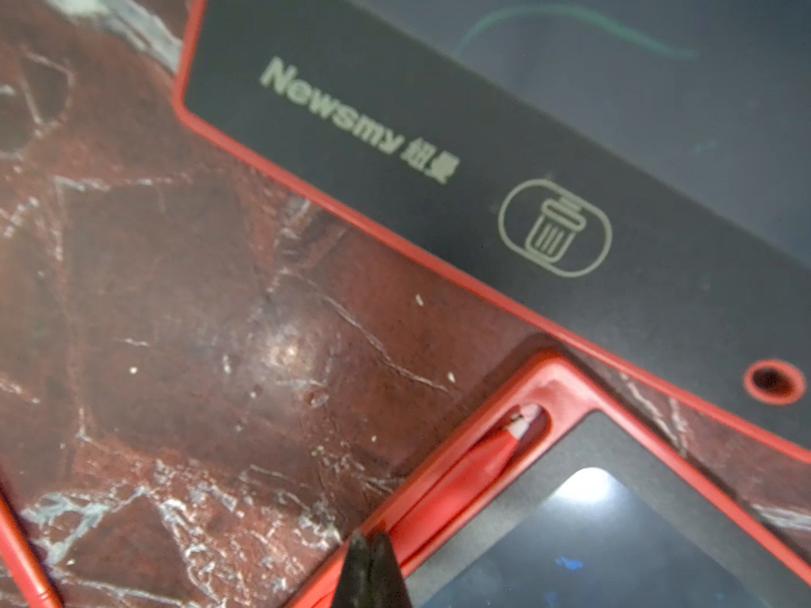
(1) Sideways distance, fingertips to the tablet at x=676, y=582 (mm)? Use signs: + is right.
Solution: 74
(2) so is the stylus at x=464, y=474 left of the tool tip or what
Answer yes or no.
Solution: no
